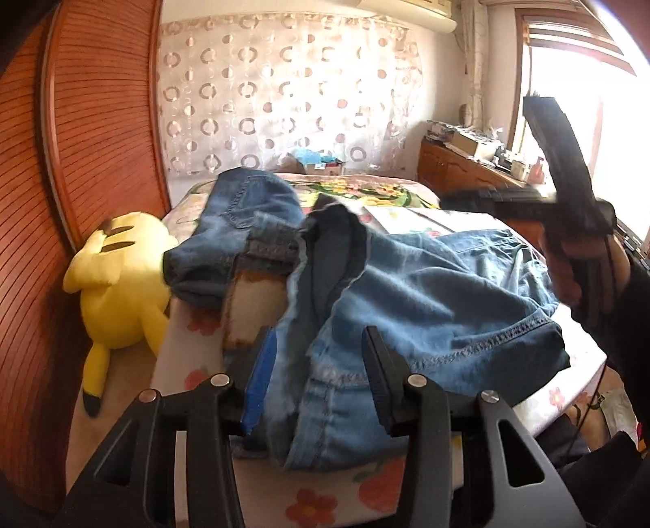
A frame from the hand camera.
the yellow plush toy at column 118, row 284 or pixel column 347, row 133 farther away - Pixel column 347, row 133.
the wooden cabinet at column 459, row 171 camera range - 161.5 cm.
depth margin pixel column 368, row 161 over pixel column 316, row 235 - 181.9 cm.
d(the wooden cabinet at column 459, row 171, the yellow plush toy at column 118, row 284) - 209.1 cm.
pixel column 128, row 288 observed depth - 35.9 cm.
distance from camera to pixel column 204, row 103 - 146.0 cm.
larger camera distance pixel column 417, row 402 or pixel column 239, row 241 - Pixel column 239, row 241.
